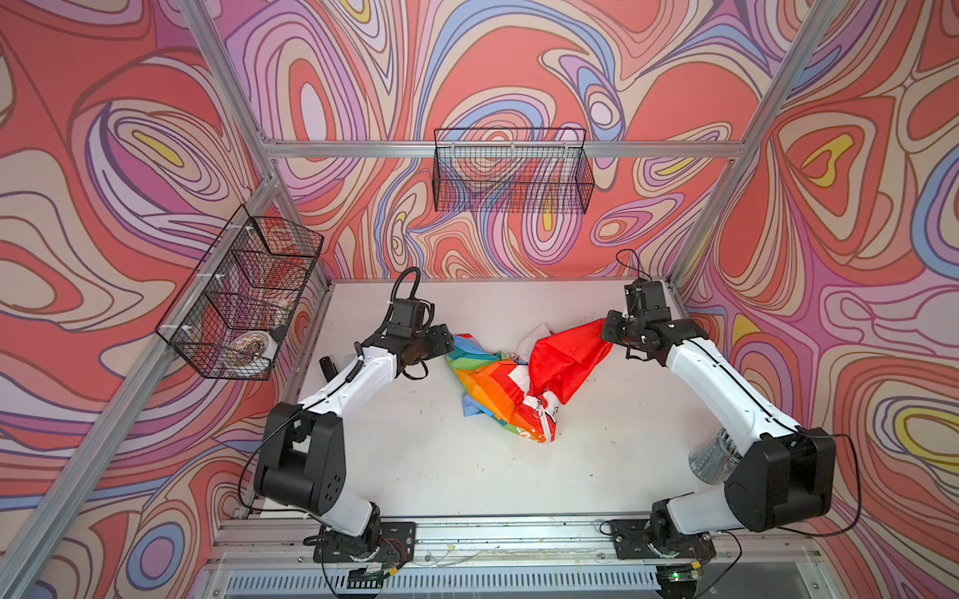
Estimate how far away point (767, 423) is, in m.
0.450
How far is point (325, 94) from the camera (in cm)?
83.5
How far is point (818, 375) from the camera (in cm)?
72.5
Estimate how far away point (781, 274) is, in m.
0.808
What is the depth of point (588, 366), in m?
0.853
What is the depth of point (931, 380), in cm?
54.3
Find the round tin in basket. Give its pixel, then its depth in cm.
(253, 350), 71.7 cm
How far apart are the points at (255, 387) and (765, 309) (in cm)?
124.5
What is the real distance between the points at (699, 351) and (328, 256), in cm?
106.9
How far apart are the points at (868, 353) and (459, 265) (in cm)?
97.7
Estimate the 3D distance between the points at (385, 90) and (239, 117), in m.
0.336
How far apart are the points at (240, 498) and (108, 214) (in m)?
0.470
